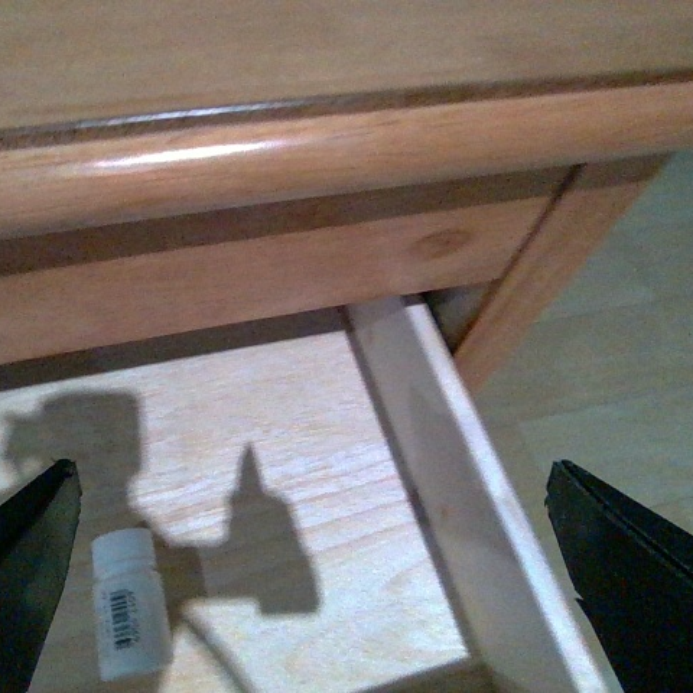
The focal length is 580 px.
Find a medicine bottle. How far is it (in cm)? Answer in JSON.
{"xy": [130, 602], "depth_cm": 23.5}
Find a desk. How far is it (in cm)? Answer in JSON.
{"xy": [233, 159], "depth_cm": 13.0}
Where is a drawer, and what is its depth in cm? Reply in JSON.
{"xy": [435, 462], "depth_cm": 27.4}
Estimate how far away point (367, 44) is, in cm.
15.0
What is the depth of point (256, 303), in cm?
20.4
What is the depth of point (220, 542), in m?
0.285
